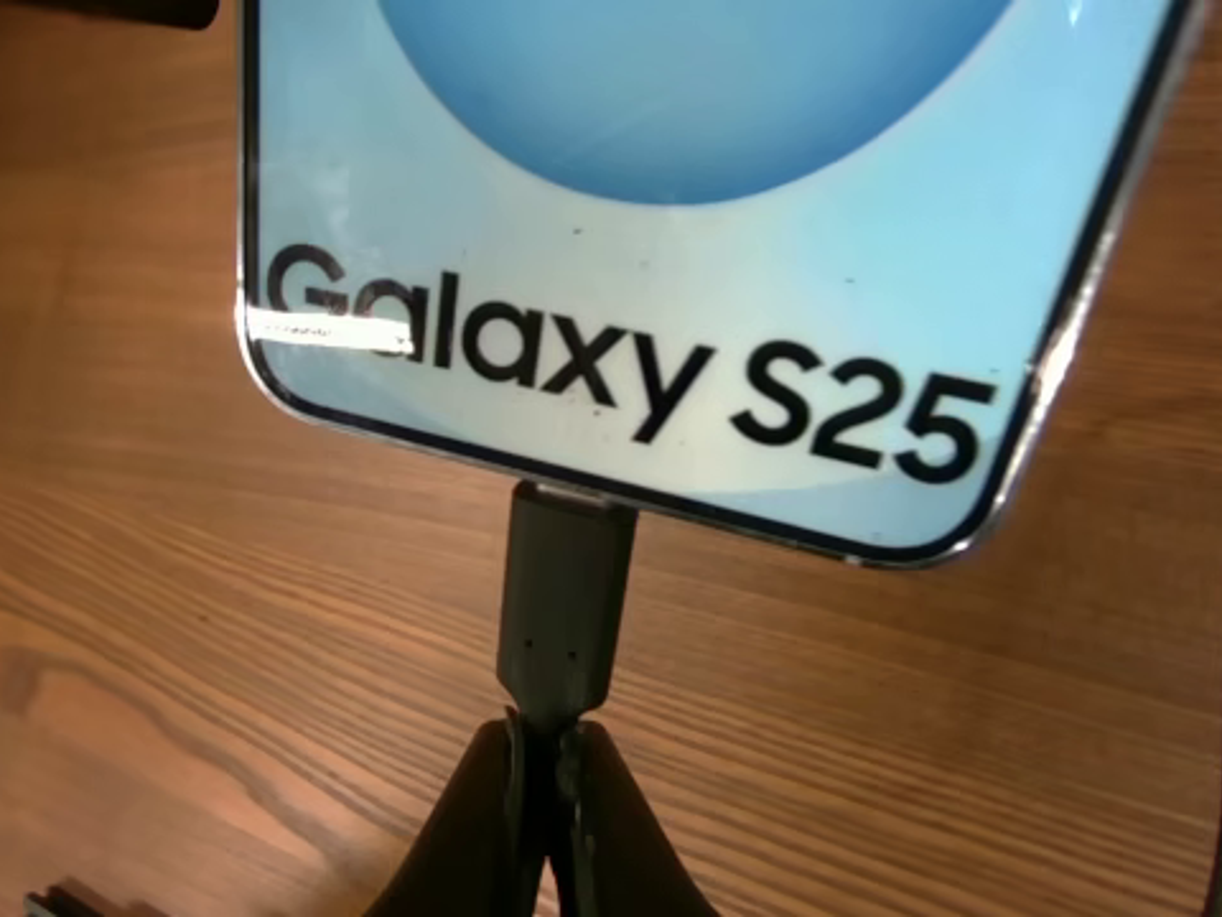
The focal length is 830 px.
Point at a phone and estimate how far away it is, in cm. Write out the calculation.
Position in the image: (681, 243)
Edge pixels: (243, 282), (1095, 282)
Apparent size = 1095 − 243 = 852 px
Physical size ≈ 7.1 cm
Distance from the camera = focal length × physical size ÷ apparent size = 830 × 7.1 ÷ 852 = 6.9 cm
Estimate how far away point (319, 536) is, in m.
0.453
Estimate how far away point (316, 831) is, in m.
0.426
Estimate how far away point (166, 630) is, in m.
0.492
